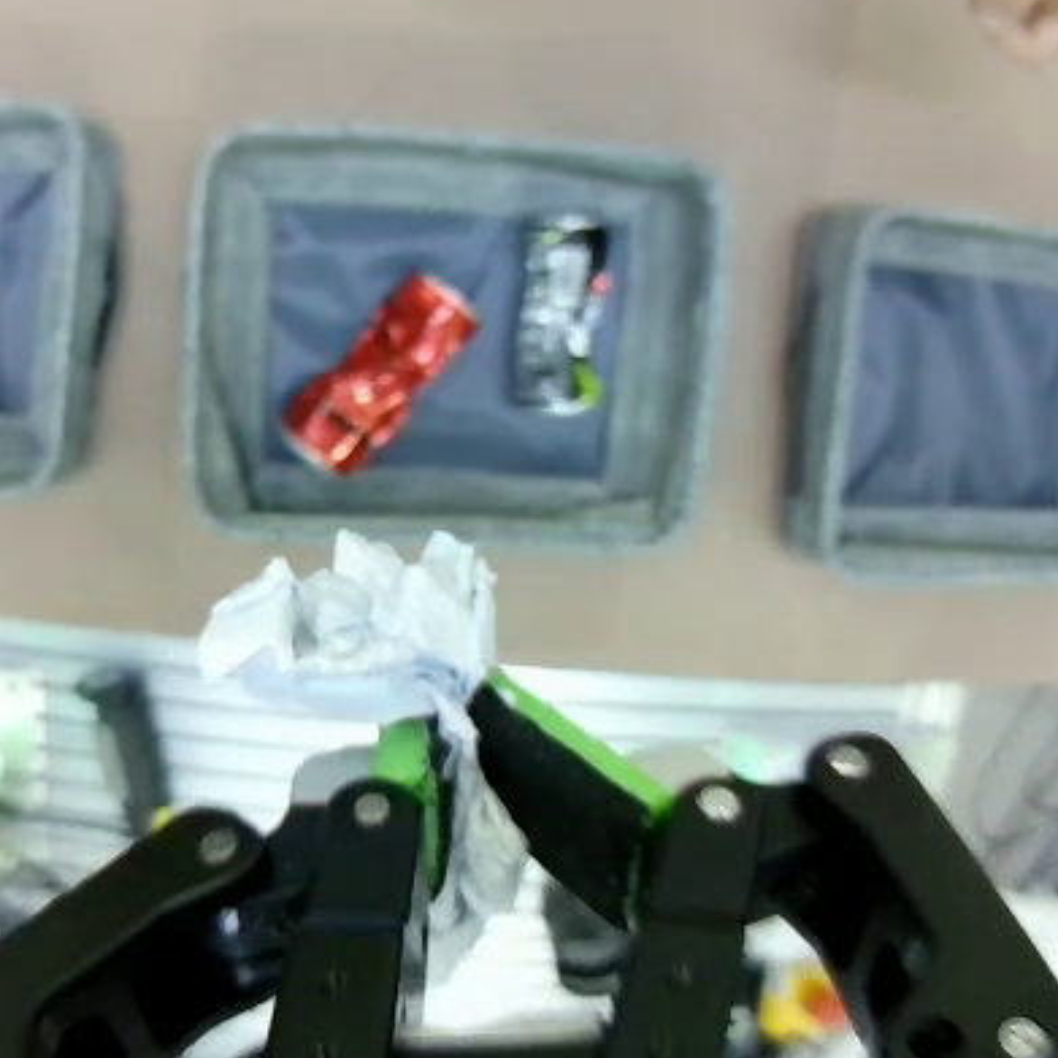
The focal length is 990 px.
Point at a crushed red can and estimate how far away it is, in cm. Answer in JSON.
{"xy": [347, 415], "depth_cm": 55.7}
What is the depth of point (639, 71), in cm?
57.7
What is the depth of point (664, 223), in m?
0.57
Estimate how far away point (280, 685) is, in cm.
13.6
